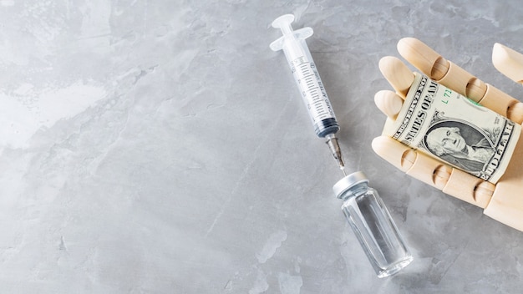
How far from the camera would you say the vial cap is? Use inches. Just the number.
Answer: 18.0
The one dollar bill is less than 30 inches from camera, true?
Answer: Yes
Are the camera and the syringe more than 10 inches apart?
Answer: Yes
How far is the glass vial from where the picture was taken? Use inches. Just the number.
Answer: 18.6
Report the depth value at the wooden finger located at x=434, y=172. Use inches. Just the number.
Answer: 17.8
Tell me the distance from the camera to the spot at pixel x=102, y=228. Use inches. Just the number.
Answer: 19.2
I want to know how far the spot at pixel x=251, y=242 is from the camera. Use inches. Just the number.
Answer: 19.0
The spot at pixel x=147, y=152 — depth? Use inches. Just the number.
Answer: 19.4
